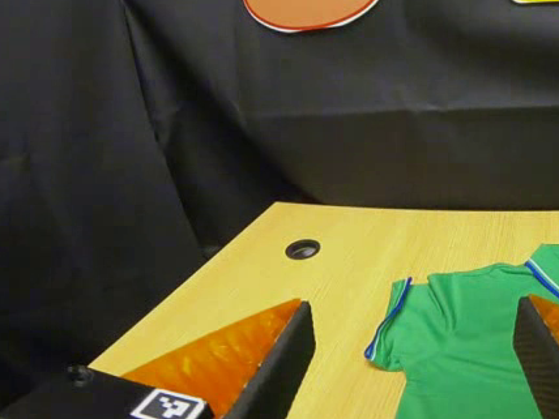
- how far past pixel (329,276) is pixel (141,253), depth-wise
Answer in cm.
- 30.8 cm
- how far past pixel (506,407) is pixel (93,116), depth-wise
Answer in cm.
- 46.2 cm
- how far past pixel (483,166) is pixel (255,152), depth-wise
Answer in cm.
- 20.3 cm
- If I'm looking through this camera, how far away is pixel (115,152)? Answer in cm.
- 78.3 cm
